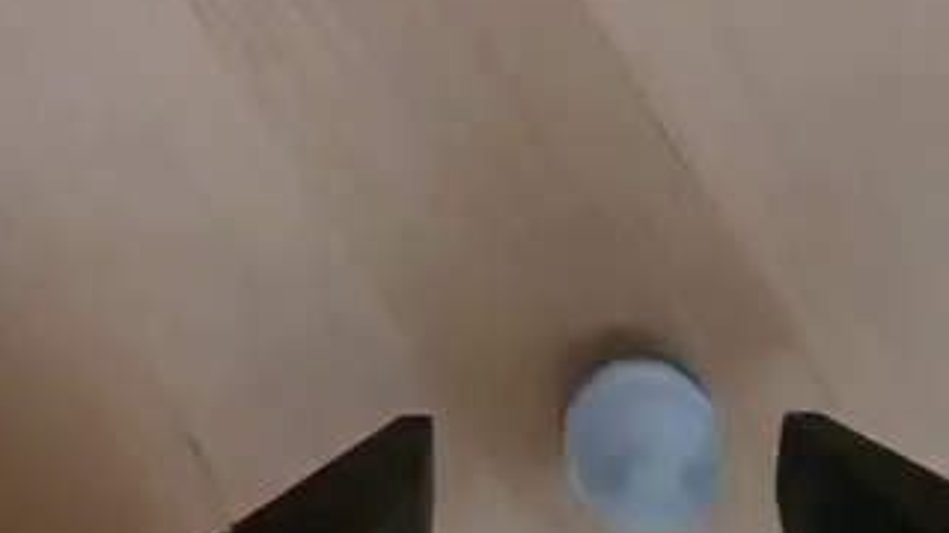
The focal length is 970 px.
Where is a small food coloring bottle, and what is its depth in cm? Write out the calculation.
Position in the image: (644, 448)
Edge pixels: (566, 448), (721, 448)
Apparent size = 721 − 566 = 155 px
Real size ≈ 2.0 cm
Depth = focal length × real size / apparent size = 970 × 2.0 / 155 = 12.5 cm
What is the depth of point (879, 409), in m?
0.138
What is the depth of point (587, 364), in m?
0.139
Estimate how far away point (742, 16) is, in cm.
13.5
